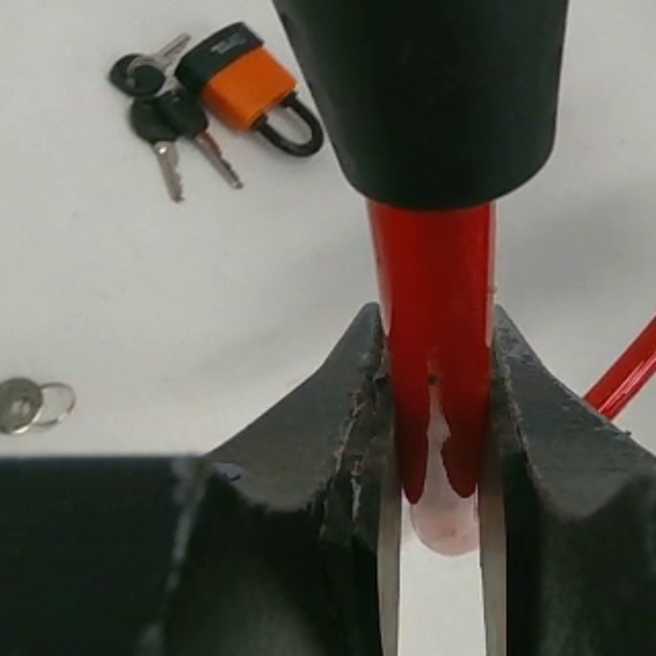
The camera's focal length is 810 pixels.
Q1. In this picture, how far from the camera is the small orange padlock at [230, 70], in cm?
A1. Roughly 37.3 centimeters.

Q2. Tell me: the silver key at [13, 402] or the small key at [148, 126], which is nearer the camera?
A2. The silver key.

